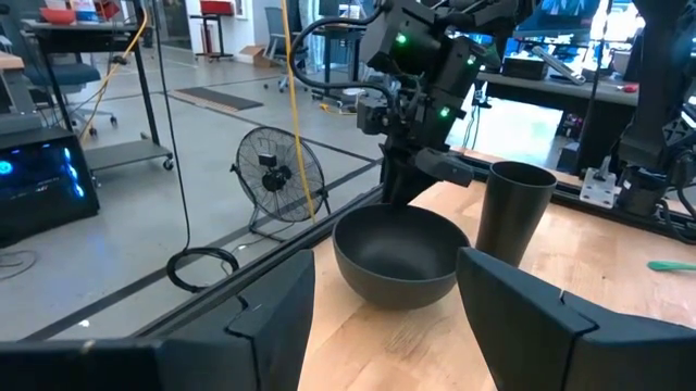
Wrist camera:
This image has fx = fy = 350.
[request] Is the cup seen at (x=508, y=183) located left or right of the gripper in the camera view?
[reply] right
[request] Tell me whether the bowl seen at (x=397, y=243) is left or right of the cup seen at (x=508, y=183) in the image.
[reply] left
[request] To reach the bowl seen at (x=397, y=243) in this image, which way should the cup seen at (x=508, y=183) go vertically?
[reply] down
[request] Would a 40 centimeters forward shift leave the gripper's fingertips short of the cup seen at (x=508, y=183)?
[reply] no
[request] Advancing 47 centimeters: do the gripper fingertips stop short of the bowl seen at (x=397, y=243)?
[reply] no
